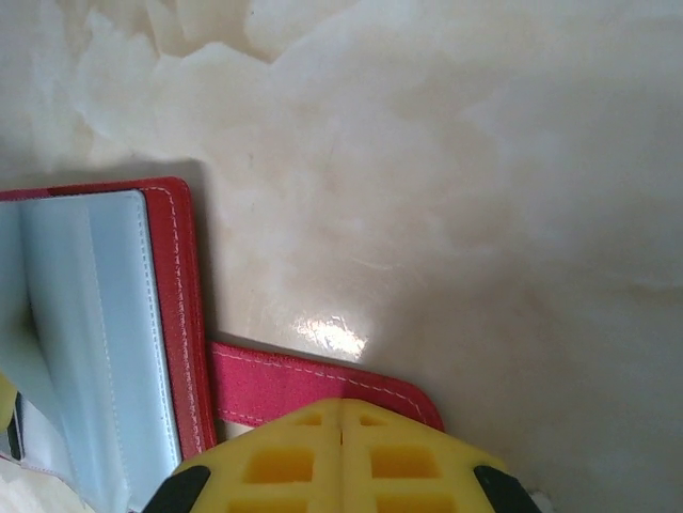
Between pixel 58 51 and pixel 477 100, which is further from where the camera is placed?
pixel 58 51

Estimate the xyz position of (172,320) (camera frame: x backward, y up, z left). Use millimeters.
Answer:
(-105, -15, 42)

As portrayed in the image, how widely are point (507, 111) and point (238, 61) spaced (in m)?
0.059

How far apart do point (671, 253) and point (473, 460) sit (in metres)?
0.044

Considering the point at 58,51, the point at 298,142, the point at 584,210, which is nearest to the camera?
the point at 584,210

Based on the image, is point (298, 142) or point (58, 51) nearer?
point (298, 142)

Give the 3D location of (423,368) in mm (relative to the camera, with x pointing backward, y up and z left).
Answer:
(-84, -21, -16)

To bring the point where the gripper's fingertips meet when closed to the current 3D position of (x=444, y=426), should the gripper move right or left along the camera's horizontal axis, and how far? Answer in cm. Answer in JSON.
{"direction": "right", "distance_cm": 2.0}

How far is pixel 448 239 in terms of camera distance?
7.8cm

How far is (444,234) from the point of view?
0.256 ft

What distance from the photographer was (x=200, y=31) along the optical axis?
9.6 centimetres

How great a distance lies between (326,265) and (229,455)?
41mm

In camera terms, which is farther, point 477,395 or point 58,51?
point 58,51

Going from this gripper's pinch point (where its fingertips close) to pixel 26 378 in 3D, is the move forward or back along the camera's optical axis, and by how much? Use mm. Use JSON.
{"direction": "forward", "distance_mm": 30}

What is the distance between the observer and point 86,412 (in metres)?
0.123

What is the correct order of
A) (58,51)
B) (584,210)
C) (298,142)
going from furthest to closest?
(58,51)
(298,142)
(584,210)

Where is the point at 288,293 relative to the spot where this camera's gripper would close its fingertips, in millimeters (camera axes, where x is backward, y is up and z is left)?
(-3, 28, 13)

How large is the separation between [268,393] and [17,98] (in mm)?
125

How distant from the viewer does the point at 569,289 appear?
2.75 inches

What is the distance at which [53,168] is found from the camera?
13.1 centimetres

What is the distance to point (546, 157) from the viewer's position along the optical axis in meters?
0.068

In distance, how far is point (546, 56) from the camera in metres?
0.066

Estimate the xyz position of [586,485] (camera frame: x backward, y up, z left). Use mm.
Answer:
(-73, -40, -43)

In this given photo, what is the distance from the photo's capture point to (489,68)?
0.070m

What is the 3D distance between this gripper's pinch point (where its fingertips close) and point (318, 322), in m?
0.022

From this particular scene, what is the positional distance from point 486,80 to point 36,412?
16.0 cm

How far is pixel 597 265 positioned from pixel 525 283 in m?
0.011
